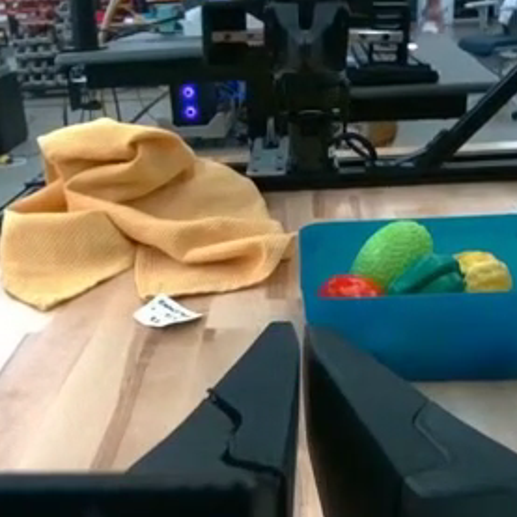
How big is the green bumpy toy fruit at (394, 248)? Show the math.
Real span ≈ 6.0 cm
Edge pixels: (362, 275), (423, 225)
Apparent span = √((423 − 362)² + (275 − 225)²) = 79 px
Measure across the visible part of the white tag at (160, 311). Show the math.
Real span ≈ 4.4 cm
Edge pixels: (133, 317), (184, 306)
Apparent span = √((184 − 133)² + (317 − 306)²) = 52 px
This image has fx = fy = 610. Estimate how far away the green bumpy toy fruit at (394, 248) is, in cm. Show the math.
Distance = focal length × real span / apparent span = 610 × 6.0 / 79 = 46.3 cm
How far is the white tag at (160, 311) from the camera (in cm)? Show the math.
Distance = focal length × real span / apparent span = 610 × 4.4 / 52 = 51.6 cm
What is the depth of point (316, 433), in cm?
9.0
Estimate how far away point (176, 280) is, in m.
0.57
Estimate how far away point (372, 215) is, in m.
0.68
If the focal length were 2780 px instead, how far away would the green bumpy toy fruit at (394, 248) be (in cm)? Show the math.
Distance = focal length × real span / apparent span = 2780 × 6.0 / 79 = 211.1 cm
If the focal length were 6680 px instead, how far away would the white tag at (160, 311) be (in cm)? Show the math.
Distance = focal length × real span / apparent span = 6680 × 4.4 / 52 = 565.2 cm
